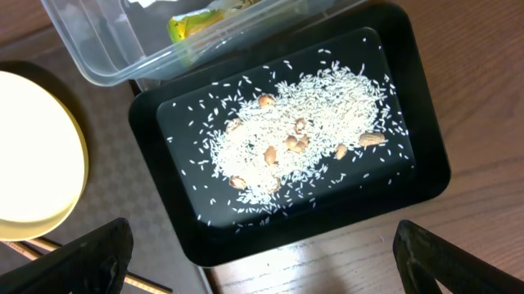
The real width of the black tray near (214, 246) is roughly 27.6 cm.
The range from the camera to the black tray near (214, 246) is 30.1 cm.
